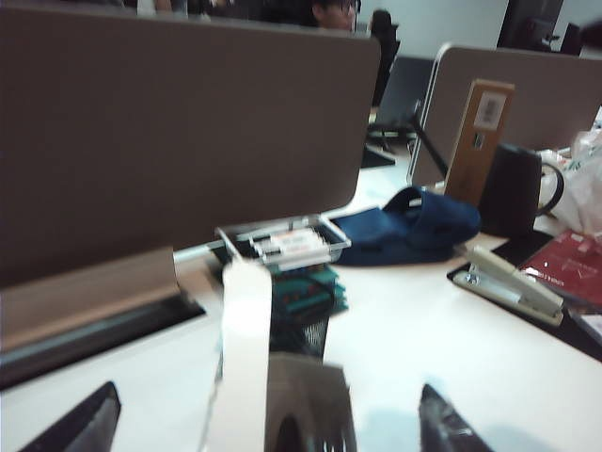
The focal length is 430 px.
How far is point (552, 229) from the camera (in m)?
0.957
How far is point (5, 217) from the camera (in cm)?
48.3
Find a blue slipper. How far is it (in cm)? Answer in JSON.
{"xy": [419, 228], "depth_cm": 72.8}
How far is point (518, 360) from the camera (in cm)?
55.7
